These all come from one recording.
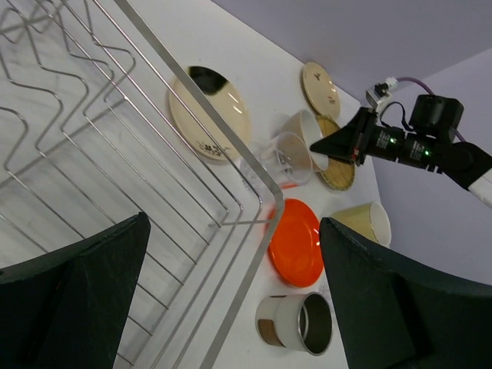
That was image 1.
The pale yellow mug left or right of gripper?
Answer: right
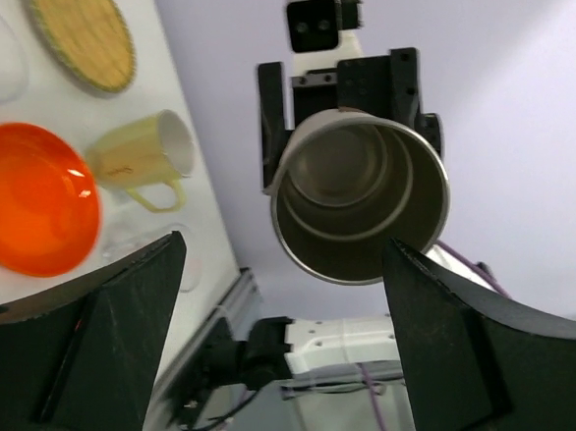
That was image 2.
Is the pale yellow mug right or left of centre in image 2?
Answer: left
